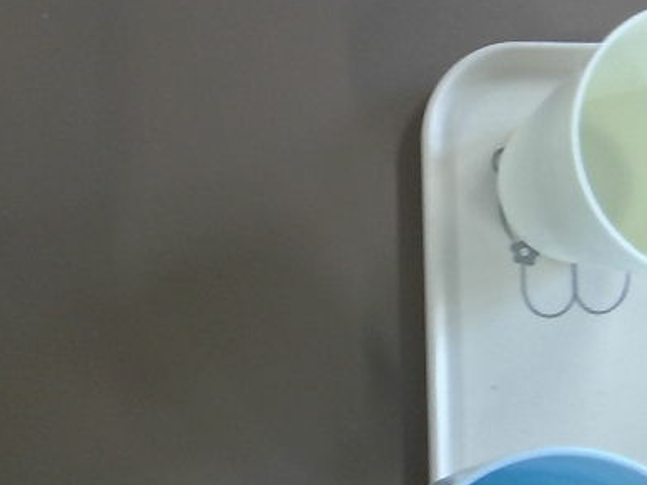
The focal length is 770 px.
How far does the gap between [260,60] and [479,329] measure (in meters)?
0.127

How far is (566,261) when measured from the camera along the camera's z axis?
0.281m

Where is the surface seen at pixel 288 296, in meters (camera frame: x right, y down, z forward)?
(-0.012, 0.019, 0.276)

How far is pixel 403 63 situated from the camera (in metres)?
0.290

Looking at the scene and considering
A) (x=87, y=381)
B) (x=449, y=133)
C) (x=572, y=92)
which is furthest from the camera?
(x=449, y=133)

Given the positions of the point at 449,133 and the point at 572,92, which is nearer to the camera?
the point at 572,92

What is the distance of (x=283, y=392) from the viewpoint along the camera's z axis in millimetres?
273

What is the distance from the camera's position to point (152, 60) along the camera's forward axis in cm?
27.6

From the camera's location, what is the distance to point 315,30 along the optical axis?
0.938 feet

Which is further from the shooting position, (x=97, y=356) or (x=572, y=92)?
(x=97, y=356)

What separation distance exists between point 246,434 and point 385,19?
160mm

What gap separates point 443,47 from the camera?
0.293 m

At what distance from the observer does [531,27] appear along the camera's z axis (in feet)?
0.981

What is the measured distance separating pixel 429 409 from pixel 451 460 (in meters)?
0.020

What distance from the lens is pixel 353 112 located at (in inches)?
11.23

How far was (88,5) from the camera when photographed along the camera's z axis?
10.78 inches

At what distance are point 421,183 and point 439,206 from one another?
0.011 metres

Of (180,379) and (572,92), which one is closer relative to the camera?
(572,92)

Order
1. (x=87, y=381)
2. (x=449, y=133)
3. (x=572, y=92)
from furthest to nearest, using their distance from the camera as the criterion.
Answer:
(x=449, y=133) → (x=87, y=381) → (x=572, y=92)

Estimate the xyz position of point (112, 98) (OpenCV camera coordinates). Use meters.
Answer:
(-0.074, -0.051, 0.273)

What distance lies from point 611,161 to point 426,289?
80mm

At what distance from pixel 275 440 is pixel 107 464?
5.7 cm

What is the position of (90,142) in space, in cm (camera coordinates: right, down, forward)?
(-8.1, -3.5, 27.0)
